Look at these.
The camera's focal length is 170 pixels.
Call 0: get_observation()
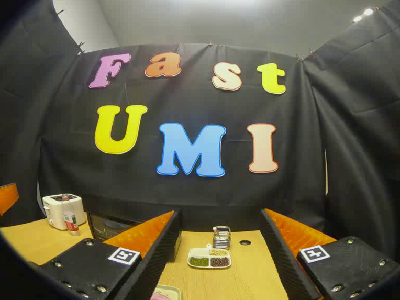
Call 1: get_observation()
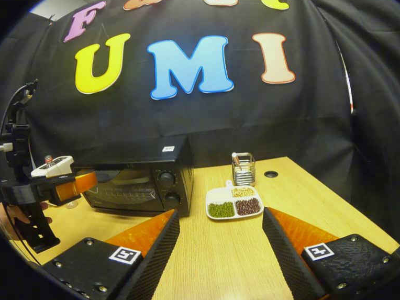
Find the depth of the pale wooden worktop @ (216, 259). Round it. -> The distance between the lens and the pale wooden worktop @ (216, 259) is 0.26 meters.
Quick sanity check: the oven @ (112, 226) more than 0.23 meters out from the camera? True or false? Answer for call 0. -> True
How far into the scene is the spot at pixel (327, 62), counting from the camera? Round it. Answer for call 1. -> The distance between the camera and the spot at pixel (327, 62) comes out to 0.52 meters.
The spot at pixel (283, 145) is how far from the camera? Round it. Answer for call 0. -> The depth of the spot at pixel (283, 145) is 0.82 meters.
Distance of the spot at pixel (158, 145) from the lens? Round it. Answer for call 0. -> The distance from the camera to the spot at pixel (158, 145) is 0.81 meters.
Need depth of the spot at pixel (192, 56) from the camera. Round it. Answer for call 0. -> The spot at pixel (192, 56) sits 0.96 meters from the camera.
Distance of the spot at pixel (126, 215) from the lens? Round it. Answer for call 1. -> The spot at pixel (126, 215) lies at roughly 0.41 meters from the camera.
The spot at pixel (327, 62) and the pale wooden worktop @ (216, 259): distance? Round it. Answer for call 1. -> Measured in 3D, the distance from the spot at pixel (327, 62) to the pale wooden worktop @ (216, 259) is 0.97 meters.
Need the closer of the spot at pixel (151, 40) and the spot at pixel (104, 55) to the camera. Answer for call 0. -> The nearer to the camera, of the spot at pixel (151, 40) and the spot at pixel (104, 55), is the spot at pixel (104, 55).
